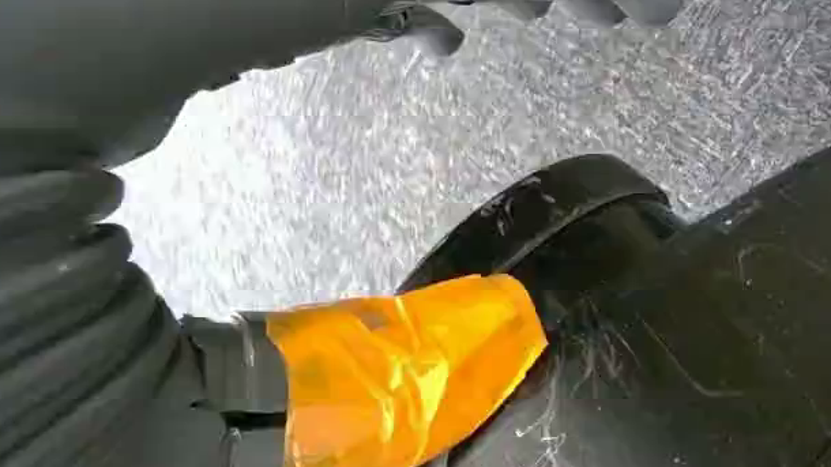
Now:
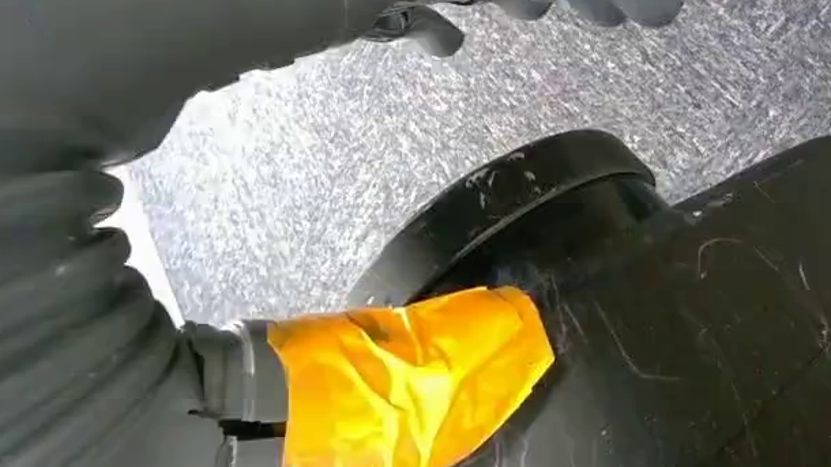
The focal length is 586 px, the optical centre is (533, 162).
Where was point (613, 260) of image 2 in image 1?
[651, 275]
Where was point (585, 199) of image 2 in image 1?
[605, 224]
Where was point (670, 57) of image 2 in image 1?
[647, 118]
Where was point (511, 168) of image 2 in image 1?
[528, 191]
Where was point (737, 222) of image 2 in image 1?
[771, 228]
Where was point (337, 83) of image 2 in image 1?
[312, 177]
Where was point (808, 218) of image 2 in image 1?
out of view
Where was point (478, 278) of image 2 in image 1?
hidden
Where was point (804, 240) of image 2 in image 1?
out of view
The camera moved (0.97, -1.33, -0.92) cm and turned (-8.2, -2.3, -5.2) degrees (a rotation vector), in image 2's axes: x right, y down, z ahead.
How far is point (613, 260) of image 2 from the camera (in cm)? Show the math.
Same point in image 1: (651, 275)
Lens distortion: small
Corrected for the turn = (651, 275) rotated by (8.2, 2.3, 5.2) degrees = (666, 202)
Shift in y = 202 − 260 = -58 px
Pixels from centre = 202 − 162 = 40 px
Depth = (focal length × move down − pixels from centre × move ahead) ÷ shift = (586 × (-1.33) − 40 × (-0.92)) ÷ (-58) = (-779.38 − (-36.8)) ÷ (-58) = -742.58 ÷ (-58) = 12.8 cm
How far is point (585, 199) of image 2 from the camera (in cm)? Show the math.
Same point in image 1: (605, 224)
Lens distortion: small
Corrected for the turn = (605, 224) rotated by (8.2, 2.3, 5.2) degrees = (626, 147)
Shift in y = 147 − 199 = -52 px
Pixels from centre = 147 − 162 = -15 px
Depth = (focal length × move down − pixels from centre × move ahead) ÷ shift = (586 × (-1.33) − (-15) × (-0.92)) ÷ (-52) = (-779.38 − 13.8) ÷ (-52) = -793.18 ÷ (-52) = 15.3 cm
